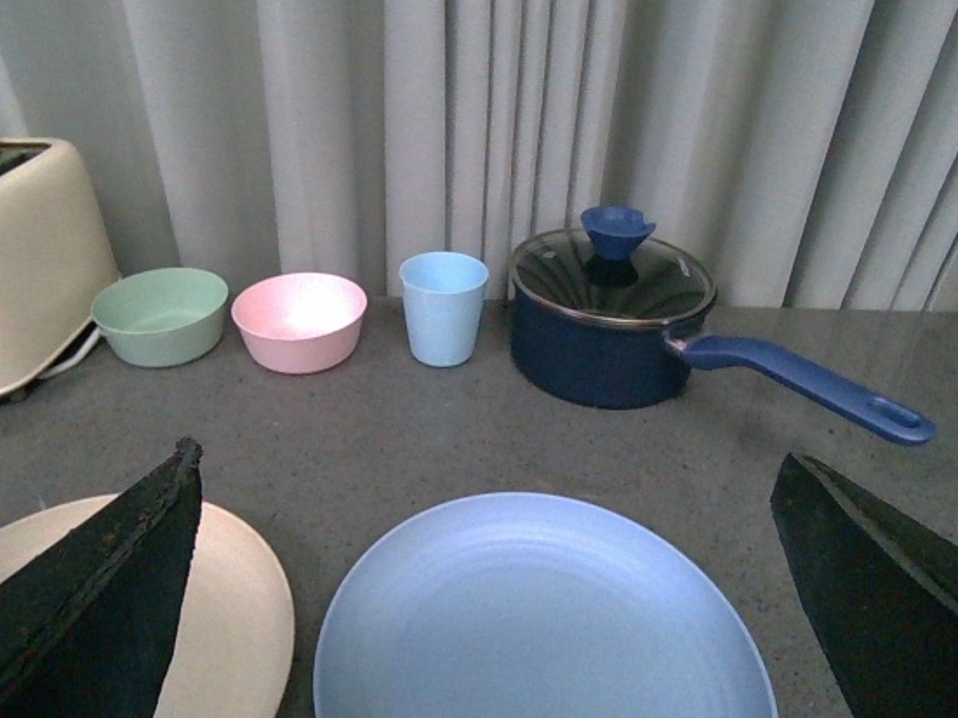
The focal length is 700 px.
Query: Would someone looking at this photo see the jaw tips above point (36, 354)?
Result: No
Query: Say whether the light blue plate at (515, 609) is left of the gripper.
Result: No
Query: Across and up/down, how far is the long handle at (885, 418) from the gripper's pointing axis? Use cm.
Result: Right 26.6 cm, down 18.7 cm
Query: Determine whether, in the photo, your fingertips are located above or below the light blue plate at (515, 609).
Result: Above
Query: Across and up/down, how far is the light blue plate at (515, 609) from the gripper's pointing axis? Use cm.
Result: Right 4.3 cm, down 27.1 cm
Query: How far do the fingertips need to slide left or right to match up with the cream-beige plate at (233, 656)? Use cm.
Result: Left 10.8 cm
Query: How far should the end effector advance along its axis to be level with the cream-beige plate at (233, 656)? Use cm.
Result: 14.7 cm
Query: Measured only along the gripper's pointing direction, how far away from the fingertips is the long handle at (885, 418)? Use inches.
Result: 9.8 in
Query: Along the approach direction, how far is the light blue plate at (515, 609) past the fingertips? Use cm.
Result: 18.2 cm
